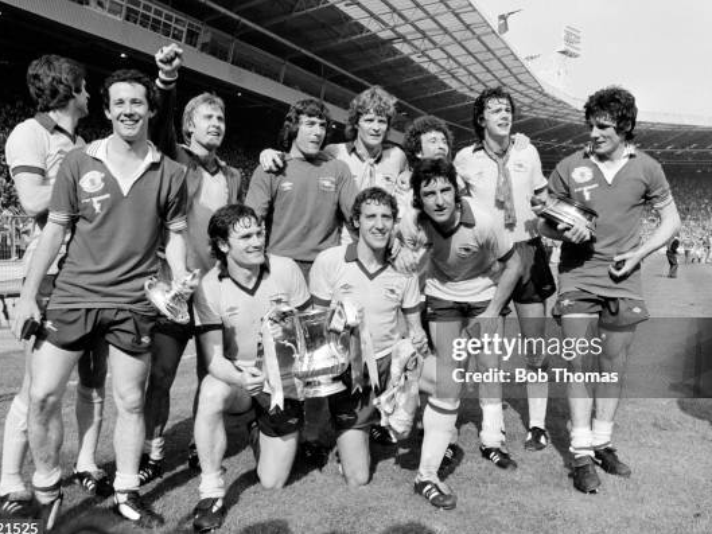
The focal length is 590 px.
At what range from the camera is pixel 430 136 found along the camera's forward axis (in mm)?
4219

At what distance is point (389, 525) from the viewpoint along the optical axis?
2964 mm

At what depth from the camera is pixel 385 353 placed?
3695 millimetres

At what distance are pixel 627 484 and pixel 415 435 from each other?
59.5 inches

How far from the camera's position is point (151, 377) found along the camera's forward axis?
12.0 ft

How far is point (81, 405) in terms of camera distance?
3.39 meters

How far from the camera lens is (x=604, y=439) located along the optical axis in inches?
143

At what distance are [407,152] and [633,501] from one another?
2750mm

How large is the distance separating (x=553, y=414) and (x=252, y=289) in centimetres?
287

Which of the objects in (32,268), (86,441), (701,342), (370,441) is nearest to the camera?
(32,268)

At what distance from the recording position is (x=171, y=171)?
3128 millimetres

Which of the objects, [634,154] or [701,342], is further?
[701,342]

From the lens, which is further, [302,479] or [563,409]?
[563,409]

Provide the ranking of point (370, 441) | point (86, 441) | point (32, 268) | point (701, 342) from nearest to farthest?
point (32, 268) < point (86, 441) < point (370, 441) < point (701, 342)

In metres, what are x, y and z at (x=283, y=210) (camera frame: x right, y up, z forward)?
(-0.50, 0.39, 4.08)

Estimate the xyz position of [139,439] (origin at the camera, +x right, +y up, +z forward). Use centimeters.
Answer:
(-112, -89, 305)

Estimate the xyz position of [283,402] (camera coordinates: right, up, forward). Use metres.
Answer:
(-0.40, -0.74, 3.21)

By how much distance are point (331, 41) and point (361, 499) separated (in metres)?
28.5

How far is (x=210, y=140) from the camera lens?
3.86 meters

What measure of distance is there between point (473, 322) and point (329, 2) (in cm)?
2364

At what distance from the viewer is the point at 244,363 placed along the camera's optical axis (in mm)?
3523

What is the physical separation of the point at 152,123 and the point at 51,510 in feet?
7.26

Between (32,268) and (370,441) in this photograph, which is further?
(370,441)
